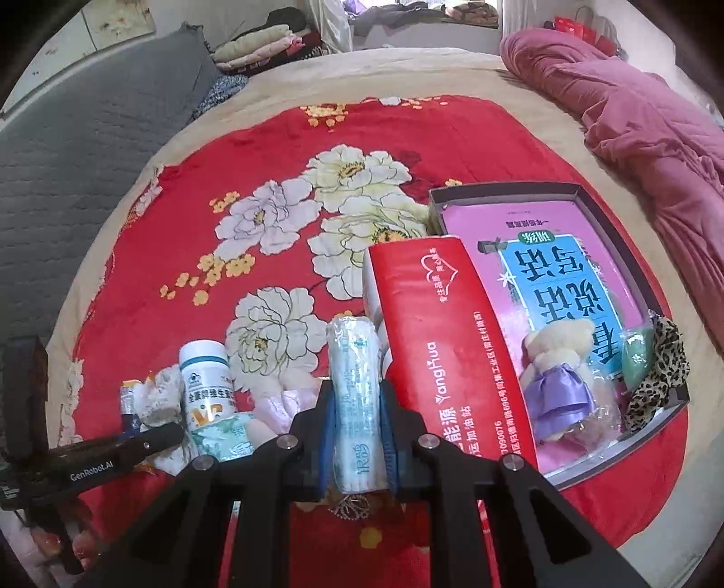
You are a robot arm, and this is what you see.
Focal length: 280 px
Operator: Depth ordering question: point (215, 383) in front of the red tissue box at (435, 339) relative to the camera? (Y/N)
Robot: N.
Operator: Camera distance of the purple-dressed bear at (561, 371)? Answer in a sentence.
Robot: From the look of it, the purple-dressed bear at (561, 371) is 14.7 centimeters from the camera.
Operator: How far does the shallow grey box at (507, 190) lie from the point of view of this shot? Answer in a sentence.
Robot: The shallow grey box at (507, 190) is at a depth of 27.3 centimeters.
Operator: The pale blue-green tissue pack at (355, 389) vs point (374, 182): is the first one nearer the camera? (Y/N)
Robot: Y.
Operator: Distance of the white bottle at (204, 385) from the lens? Answer in a sentence.
Robot: The range from the camera to the white bottle at (204, 385) is 19.8 centimeters.
Operator: The purple-dressed bear at (561, 371) from point (245, 475), distance? Answer in a sentence.
Robot: The direct distance between the purple-dressed bear at (561, 371) and point (245, 475) works out to 18.6 centimeters.
Operator: Work out how far point (456, 125) is from the camera's viewpoint. Tell me briefly.
Robot: Looking through the camera, point (456, 125) is about 39.0 centimeters away.
Operator: Work out whether point (291, 155) or point (245, 475) is the more distant one. Answer in a sentence.
Robot: Depth comparison of point (291, 155) and point (245, 475): the farther is point (291, 155).
